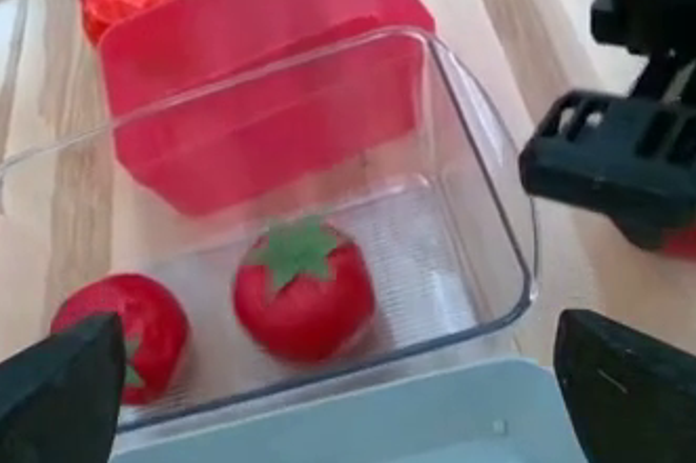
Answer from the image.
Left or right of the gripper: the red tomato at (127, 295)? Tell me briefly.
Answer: I'm going with left.
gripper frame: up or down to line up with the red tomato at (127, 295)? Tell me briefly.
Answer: Shift down.
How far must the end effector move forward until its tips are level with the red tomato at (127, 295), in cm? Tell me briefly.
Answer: Looks like 20.4 cm.
